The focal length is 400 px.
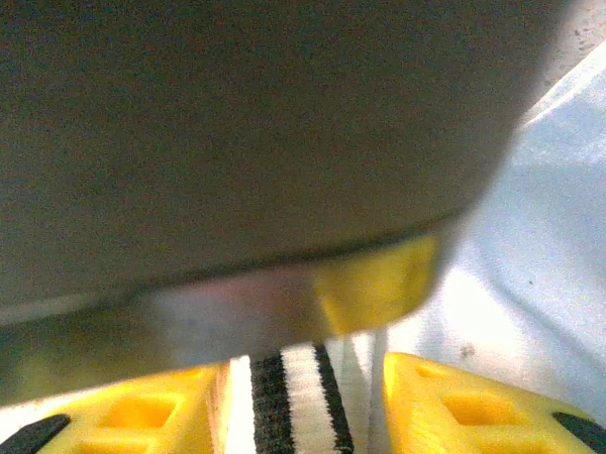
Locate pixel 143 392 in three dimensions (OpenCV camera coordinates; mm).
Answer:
(-29, 30, 71)

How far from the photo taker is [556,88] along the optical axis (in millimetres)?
150

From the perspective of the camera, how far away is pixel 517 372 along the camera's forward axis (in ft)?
0.35

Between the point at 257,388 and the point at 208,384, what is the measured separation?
0.114 ft

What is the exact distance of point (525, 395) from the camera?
0.07 meters

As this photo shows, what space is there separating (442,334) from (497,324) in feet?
0.05

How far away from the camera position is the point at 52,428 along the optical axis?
5.9 cm

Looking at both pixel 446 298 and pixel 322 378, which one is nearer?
pixel 322 378

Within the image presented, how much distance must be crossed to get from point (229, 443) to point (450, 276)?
0.09 meters

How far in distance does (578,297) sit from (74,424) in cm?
12.5

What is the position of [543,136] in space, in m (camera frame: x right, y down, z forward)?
(0.087, -0.033, 0.141)

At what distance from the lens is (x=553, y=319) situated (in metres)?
0.11

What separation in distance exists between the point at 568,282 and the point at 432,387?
71mm

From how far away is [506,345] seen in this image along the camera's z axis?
0.366ft

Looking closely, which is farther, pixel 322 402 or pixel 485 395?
pixel 322 402

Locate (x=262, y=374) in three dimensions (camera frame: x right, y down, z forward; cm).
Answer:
(-1.1, 4.0, 10.6)

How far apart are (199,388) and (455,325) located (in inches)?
3.15

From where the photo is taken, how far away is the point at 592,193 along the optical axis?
0.411ft

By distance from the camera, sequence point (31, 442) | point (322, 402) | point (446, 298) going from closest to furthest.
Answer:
point (31, 442)
point (322, 402)
point (446, 298)

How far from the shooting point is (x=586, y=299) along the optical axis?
11.1 cm

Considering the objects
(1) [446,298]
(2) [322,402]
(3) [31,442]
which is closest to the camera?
(3) [31,442]

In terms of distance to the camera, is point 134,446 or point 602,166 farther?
point 602,166

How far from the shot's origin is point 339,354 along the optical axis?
0.12 m
